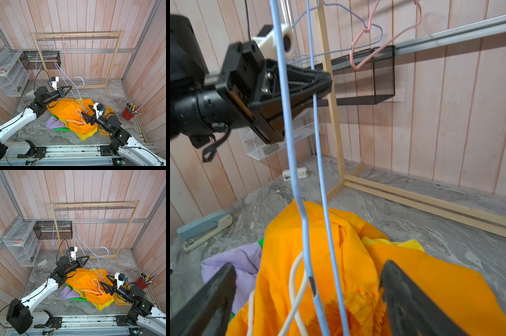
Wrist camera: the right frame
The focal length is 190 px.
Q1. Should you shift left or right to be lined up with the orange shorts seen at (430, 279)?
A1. right

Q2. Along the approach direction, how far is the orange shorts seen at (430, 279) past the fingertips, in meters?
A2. 0.083

